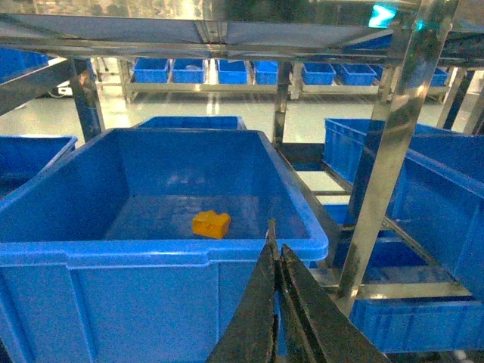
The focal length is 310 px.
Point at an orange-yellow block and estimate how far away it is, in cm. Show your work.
Position in the image: (210, 223)
Opposite edges: (192, 220), (229, 227)
Apparent size = √((229 - 192)² + (227 - 220)²) = 38 px
Real size ≈ 7.4 cm
Depth = focal length · real size / apparent size = 310 · 7.4 / 38 = 60.4 cm
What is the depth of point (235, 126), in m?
1.115
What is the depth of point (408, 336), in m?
0.822
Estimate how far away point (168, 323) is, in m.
0.318
